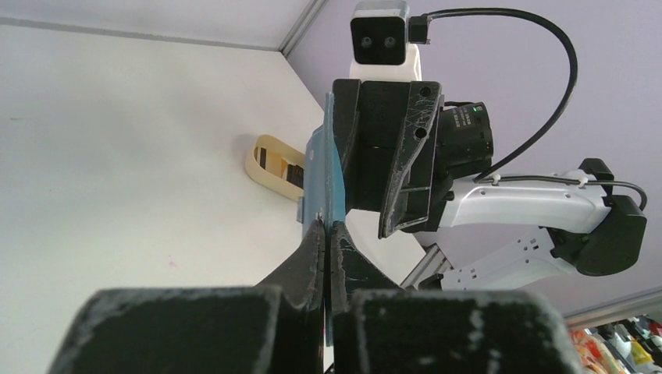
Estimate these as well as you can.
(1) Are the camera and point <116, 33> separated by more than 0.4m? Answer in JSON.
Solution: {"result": true}
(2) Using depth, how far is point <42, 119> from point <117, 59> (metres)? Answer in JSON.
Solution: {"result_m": 0.195}
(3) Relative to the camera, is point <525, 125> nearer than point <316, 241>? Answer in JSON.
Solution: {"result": false}
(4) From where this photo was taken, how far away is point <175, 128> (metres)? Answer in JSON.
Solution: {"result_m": 0.592}
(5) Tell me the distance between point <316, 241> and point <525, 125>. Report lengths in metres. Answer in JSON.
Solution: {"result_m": 0.770}
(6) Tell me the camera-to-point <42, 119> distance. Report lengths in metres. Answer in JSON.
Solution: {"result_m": 0.459}
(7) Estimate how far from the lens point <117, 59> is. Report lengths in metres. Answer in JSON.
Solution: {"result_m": 0.597}
